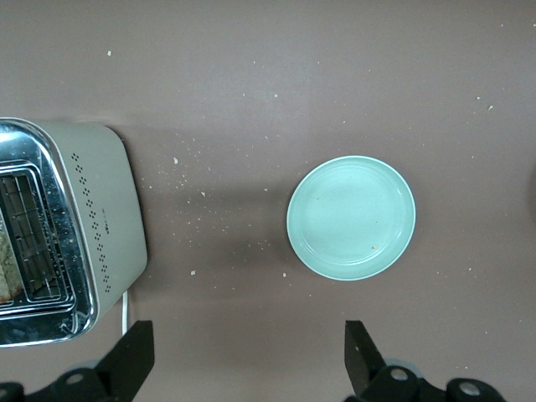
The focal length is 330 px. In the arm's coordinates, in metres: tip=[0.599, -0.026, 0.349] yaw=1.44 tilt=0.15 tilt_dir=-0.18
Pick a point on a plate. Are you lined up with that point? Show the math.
Plate: pixel (350, 215)
Spot straight below the gripper: (265, 190)
Offset right in the image ≈ 0.134 m
Offset up in the image ≈ -0.042 m
Image right, in the arm's axes = (cos(yaw), sin(yaw)) = (cos(1.44), sin(1.44)) = (0.130, 0.991)
Image up, in the arm's axes = (-sin(yaw), cos(yaw)) = (-0.991, 0.130)
Move = offset right × image right + offset up × image up = 0.134 × (0.130, 0.991) + (-0.042) × (-0.991, 0.130) = (0.059, 0.127) m
Target = tip + move = (0.599, -0.026) + (0.059, 0.127) = (0.658, 0.101) m
Length of the move = √(0.059² + 0.127²) = 0.140 m
Lined up (within 0.02 m)? 0.140 ≥ 0.02, so no
